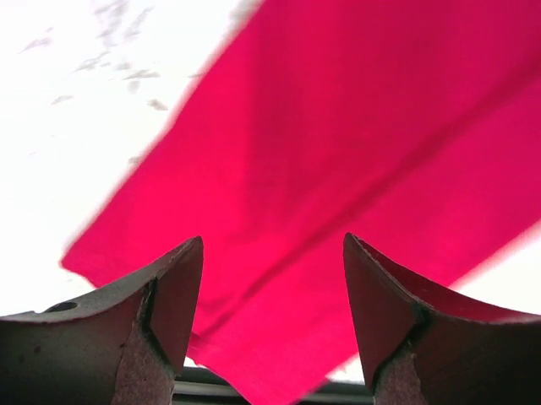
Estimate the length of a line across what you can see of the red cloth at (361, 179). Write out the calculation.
True size ≈ 23.6 cm
Edge pixels: (214, 65), (473, 266)
Size in pixels = √((473 − 214)² + (266 − 65)²) = 328 px
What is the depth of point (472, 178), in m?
0.228
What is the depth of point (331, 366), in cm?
28.1
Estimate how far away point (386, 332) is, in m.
0.092
